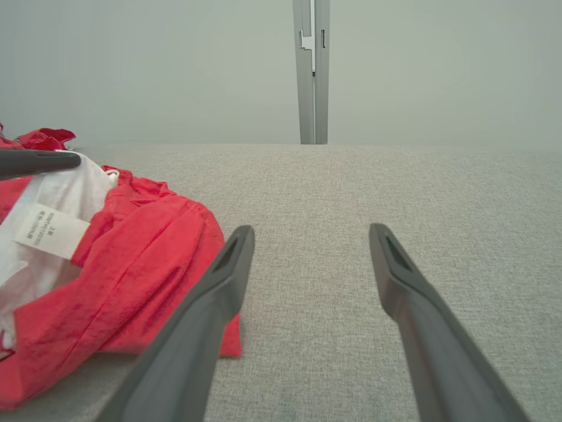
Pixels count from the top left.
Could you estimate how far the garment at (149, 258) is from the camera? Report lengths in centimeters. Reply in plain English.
The garment at (149, 258) sits 17 cm from the camera.
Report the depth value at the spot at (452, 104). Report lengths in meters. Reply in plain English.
The spot at (452, 104) lies at roughly 0.60 m from the camera.
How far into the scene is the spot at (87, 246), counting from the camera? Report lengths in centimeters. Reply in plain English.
The spot at (87, 246) has a depth from the camera of 16 cm.
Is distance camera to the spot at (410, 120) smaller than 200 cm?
yep
